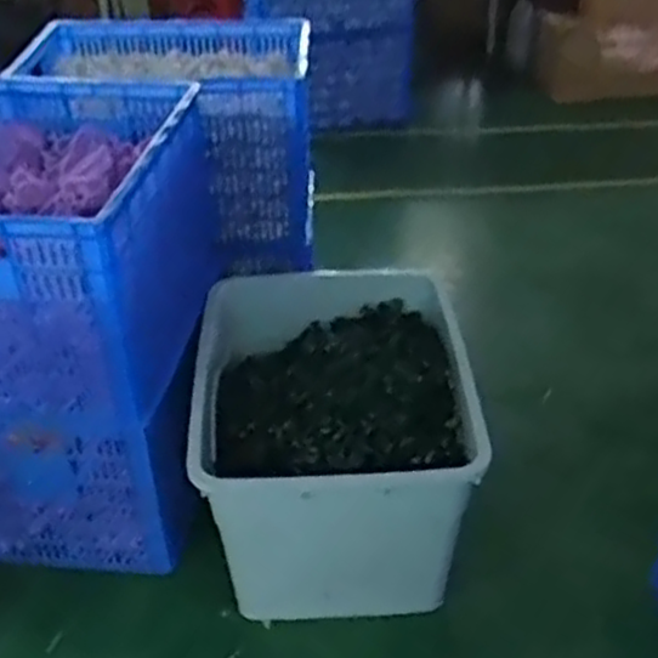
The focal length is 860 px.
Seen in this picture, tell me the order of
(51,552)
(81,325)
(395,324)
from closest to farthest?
(81,325) < (51,552) < (395,324)

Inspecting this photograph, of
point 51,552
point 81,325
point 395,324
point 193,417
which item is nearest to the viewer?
point 81,325

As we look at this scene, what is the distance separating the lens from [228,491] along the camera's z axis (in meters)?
1.408

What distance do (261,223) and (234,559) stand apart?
2.738ft

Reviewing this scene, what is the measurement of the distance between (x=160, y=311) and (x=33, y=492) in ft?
1.481

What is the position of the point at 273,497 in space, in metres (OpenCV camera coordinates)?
(-0.093, 0.284, 1.428)

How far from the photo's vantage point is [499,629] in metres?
1.679

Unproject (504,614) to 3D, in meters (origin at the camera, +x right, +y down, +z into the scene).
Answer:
(0.358, 0.581, 1.695)

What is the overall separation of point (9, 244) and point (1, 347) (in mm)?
214

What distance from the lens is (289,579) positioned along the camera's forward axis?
1.550 m

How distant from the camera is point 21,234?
129.3cm

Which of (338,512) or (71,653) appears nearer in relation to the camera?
(338,512)

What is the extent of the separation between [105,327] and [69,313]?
0.058m

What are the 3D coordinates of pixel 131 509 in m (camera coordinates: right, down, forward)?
(-0.381, 0.348, 1.633)

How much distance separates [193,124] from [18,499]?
82.0 centimetres

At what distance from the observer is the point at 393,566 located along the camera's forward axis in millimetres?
1542

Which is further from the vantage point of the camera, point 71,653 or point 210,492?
point 71,653

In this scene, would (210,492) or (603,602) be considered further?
(603,602)

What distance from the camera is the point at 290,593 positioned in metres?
1.572

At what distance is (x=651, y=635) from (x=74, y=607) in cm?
117.5

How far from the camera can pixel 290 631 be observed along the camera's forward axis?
5.398 ft

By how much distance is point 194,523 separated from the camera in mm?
1631

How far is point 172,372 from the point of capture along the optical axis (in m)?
1.506
